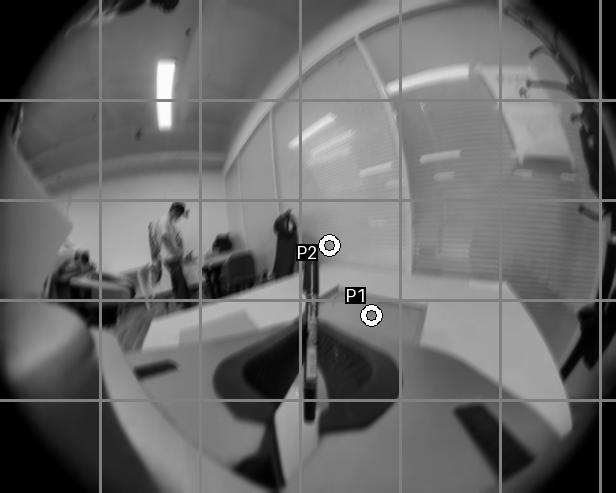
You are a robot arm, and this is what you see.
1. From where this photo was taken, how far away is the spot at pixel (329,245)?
101.6 cm
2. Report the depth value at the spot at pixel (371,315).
28.5 cm
